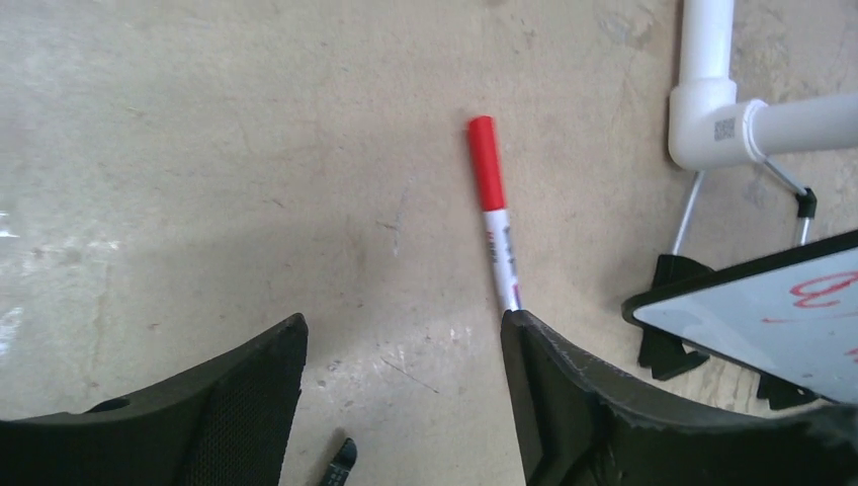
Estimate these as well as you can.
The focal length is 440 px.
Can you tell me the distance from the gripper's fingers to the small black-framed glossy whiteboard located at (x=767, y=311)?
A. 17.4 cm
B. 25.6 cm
A
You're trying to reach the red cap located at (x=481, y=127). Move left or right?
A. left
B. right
B
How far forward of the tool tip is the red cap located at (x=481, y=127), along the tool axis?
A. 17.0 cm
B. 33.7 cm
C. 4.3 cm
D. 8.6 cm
D
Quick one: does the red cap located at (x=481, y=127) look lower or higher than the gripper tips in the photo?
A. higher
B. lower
A
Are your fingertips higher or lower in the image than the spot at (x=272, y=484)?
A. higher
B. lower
A
